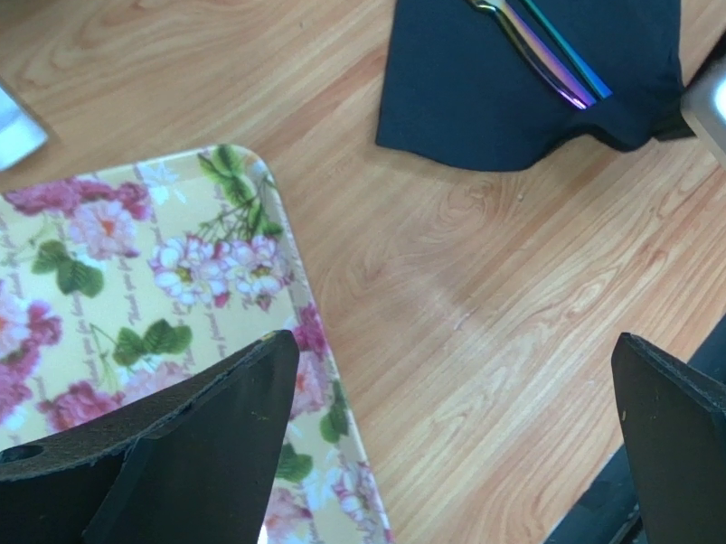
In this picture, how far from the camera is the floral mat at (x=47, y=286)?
Approximately 31.7 centimetres
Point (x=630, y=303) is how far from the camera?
Approximately 34.0 centimetres
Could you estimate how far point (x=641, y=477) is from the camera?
Approximately 11.8 centimetres
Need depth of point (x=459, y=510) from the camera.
Approximately 31.0 centimetres
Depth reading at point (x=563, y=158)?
Approximately 35.7 centimetres
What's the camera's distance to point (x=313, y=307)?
Approximately 31.0 centimetres
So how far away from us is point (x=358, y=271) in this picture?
Approximately 33.3 centimetres
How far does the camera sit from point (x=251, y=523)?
Approximately 12.3 centimetres
